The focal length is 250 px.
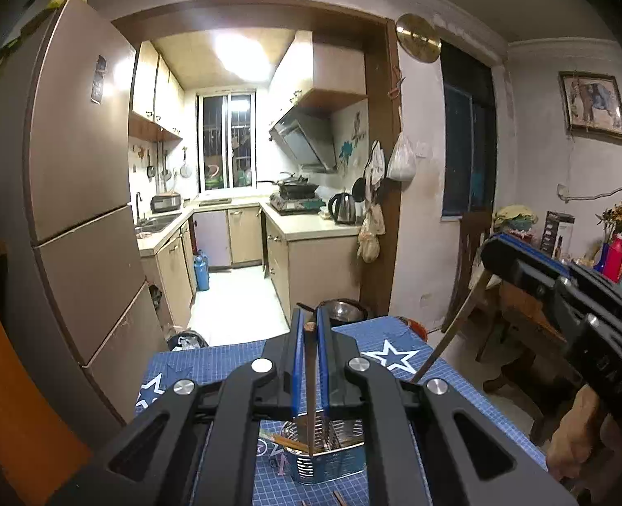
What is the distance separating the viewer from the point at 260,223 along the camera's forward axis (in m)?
2.77

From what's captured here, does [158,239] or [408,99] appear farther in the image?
[158,239]

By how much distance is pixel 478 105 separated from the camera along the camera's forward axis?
1.40m

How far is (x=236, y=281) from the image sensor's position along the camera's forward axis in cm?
264.3

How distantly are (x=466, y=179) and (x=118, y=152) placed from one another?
6.756 feet

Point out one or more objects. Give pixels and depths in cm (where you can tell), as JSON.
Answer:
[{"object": "perforated utensil holder", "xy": [330, 457], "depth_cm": 25.1}, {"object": "blue star-printed table mat", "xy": [212, 364], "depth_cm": 56.9}, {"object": "fridge", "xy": [77, 182]}]

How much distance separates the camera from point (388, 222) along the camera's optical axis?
138.9cm

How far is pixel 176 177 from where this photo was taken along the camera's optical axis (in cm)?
275.6

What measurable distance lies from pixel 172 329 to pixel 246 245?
1568 millimetres

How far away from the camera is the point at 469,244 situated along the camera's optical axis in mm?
1550

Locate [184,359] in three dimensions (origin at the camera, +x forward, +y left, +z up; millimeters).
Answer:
(577, 343, -286)

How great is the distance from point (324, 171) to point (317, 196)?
0.861 ft

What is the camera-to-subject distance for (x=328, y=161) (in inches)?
78.79

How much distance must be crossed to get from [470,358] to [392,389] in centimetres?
187.4

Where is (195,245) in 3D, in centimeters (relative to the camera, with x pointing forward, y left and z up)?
(265.3, 131.0, 8.7)

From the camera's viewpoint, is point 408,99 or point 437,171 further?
point 437,171

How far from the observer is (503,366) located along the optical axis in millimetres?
1138

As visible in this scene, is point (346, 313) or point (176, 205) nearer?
point (346, 313)
